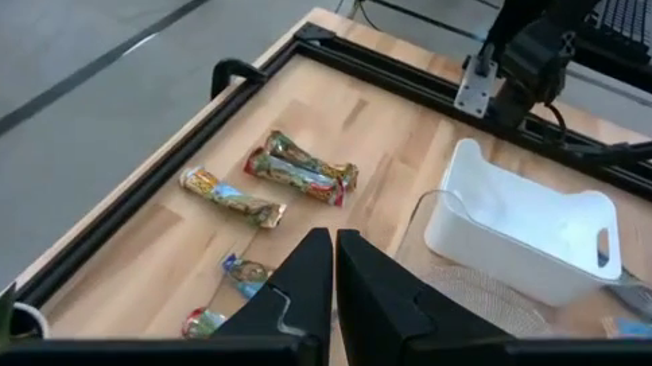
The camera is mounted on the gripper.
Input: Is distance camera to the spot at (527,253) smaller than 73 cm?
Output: Yes
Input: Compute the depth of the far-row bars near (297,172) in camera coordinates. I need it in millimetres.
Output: About 548 mm
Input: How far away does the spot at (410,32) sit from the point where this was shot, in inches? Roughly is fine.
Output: About 107 in
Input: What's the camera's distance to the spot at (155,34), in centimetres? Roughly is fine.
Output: About 217 cm
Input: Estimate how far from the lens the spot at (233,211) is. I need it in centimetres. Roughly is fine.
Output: About 51 cm
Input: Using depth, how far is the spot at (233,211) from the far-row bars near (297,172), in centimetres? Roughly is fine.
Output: About 9 cm
